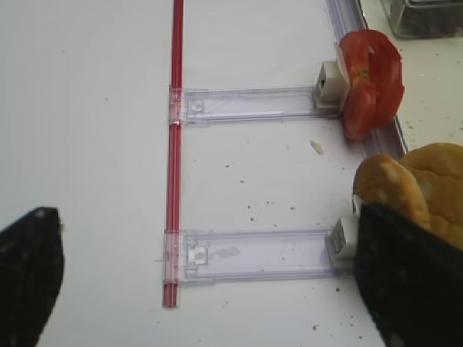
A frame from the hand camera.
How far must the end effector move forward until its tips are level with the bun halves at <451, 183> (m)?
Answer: approx. 0.135 meters
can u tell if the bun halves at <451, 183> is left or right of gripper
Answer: right
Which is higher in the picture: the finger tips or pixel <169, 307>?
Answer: the finger tips
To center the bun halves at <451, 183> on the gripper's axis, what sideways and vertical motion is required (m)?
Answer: right by 0.147 meters; down by 0.055 meters
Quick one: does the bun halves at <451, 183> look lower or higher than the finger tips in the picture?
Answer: higher
